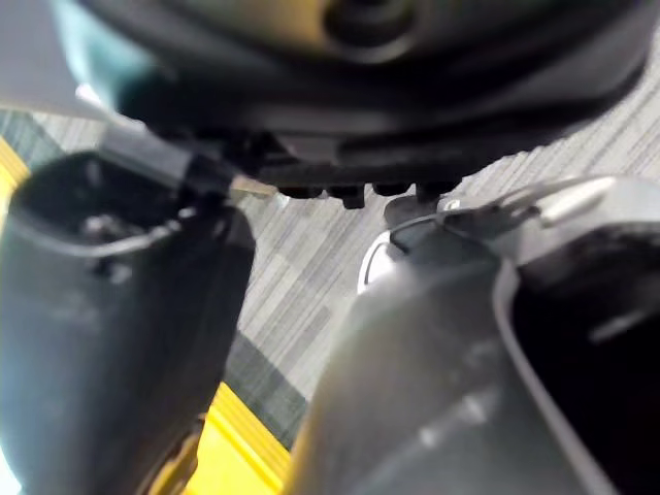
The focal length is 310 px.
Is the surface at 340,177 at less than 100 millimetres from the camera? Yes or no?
yes
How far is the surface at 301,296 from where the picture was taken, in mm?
approximately 717 millimetres
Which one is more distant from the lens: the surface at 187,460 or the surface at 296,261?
the surface at 296,261
